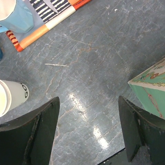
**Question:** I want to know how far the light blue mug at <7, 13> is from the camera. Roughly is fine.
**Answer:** 29 cm.

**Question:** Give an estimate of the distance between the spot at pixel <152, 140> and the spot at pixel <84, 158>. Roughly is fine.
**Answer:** 39 cm.

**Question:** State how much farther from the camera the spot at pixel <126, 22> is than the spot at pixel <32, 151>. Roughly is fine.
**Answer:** 30 cm.

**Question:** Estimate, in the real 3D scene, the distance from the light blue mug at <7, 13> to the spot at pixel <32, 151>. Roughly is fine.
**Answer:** 30 cm.

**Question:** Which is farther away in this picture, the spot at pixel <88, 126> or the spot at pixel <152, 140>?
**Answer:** The spot at pixel <88, 126>.

